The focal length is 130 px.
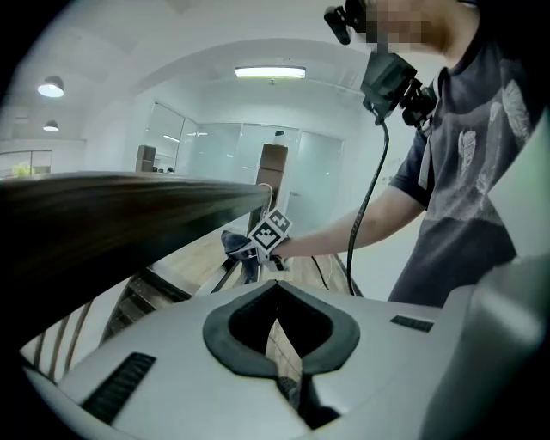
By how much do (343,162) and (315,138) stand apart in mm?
737

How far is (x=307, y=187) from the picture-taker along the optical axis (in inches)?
100.73

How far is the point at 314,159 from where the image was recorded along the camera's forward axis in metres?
2.415

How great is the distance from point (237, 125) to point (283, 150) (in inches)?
96.77

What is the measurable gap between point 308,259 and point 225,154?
271.4cm

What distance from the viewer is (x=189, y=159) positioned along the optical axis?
258.1 centimetres

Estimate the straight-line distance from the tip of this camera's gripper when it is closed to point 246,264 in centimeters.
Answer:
28.0

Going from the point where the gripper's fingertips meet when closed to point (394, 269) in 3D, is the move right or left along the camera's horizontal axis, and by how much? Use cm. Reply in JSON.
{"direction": "right", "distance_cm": 120.1}

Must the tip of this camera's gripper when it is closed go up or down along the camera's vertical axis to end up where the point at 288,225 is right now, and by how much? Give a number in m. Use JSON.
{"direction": "up", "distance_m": 0.039}

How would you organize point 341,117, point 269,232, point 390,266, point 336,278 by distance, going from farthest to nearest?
point 341,117, point 336,278, point 390,266, point 269,232

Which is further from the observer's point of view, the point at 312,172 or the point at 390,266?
the point at 312,172

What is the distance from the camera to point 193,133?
2.408 metres

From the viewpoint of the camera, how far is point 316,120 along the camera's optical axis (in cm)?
219.4

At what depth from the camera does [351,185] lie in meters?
2.376

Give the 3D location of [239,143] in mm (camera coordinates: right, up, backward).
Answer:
(-790, 1601, -2459)

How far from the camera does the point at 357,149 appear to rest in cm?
220.5

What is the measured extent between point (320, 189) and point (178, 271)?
2.662 m

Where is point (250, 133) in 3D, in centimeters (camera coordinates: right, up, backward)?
(-54.6, 179.1, -238.4)

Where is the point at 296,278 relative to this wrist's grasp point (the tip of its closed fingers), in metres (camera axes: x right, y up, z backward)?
(0.256, -0.715, -1.501)

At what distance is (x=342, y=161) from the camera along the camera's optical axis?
2.332m

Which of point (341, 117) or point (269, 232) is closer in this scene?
point (269, 232)

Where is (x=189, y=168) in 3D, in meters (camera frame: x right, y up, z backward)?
(-2.113, 1.233, -2.685)

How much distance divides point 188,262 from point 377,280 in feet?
7.401

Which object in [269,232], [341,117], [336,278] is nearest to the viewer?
[269,232]

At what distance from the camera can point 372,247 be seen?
4.804ft

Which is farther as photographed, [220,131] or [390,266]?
[220,131]

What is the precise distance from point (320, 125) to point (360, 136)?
839 mm
